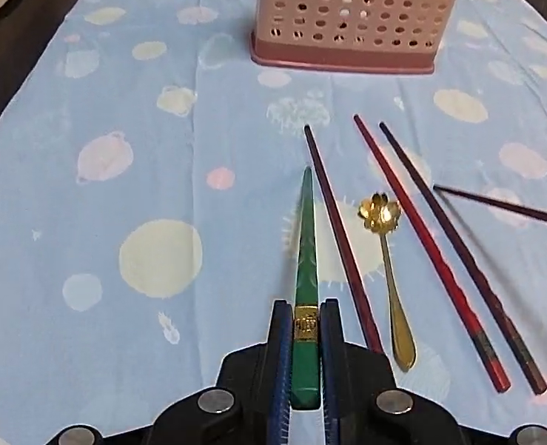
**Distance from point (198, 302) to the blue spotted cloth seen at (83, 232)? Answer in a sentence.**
I get 9 cm.

